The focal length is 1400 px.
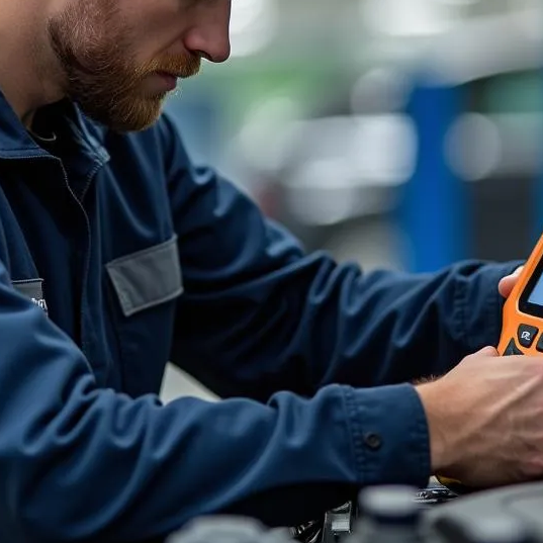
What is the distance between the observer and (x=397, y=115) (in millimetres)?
9261

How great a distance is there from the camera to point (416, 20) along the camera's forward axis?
1576 cm

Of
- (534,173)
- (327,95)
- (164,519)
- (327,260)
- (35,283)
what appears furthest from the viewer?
(327,95)

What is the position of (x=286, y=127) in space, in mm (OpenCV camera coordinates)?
(152, -1446, 14044)

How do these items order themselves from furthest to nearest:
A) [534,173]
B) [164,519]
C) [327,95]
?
[327,95]
[534,173]
[164,519]

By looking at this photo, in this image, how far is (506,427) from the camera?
3.24 feet

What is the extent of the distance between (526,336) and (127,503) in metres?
0.43

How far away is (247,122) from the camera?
1780 centimetres

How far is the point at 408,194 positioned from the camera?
628cm

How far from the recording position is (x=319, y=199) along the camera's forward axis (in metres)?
7.83

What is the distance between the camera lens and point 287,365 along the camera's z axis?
4.84ft

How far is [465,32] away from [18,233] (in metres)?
15.7

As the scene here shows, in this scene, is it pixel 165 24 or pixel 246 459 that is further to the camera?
pixel 165 24

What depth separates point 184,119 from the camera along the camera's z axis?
12.7 meters

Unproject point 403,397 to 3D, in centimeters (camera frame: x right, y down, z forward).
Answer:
(9, 9, 98)

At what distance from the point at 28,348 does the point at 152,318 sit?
44 centimetres

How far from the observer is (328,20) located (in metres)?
15.5

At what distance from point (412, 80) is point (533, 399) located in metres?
5.63

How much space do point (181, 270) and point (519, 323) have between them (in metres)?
0.43

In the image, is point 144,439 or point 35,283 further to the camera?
point 35,283

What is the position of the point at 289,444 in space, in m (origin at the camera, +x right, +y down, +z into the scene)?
(0.01, 0.12, 0.94)

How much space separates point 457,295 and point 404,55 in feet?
53.9

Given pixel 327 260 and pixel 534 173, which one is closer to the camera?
pixel 327 260
